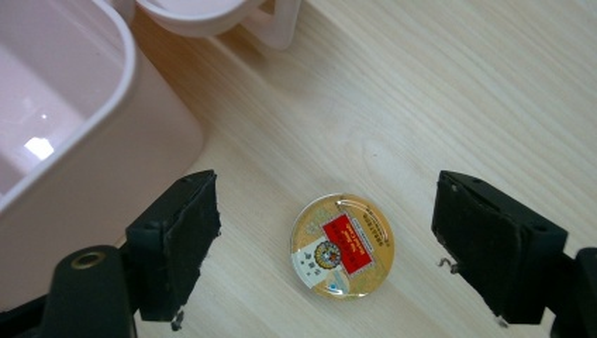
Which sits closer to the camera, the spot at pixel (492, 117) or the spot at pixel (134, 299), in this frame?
The spot at pixel (134, 299) is in front.
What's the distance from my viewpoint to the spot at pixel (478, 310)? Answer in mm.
Maybe 225mm.
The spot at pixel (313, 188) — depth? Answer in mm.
The spot at pixel (313, 188) sits about 229mm away.
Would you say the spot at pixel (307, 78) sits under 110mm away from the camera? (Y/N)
N
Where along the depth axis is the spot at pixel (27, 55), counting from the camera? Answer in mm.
Close to 229mm.
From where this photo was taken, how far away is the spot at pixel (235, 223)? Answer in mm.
Its depth is about 223mm.
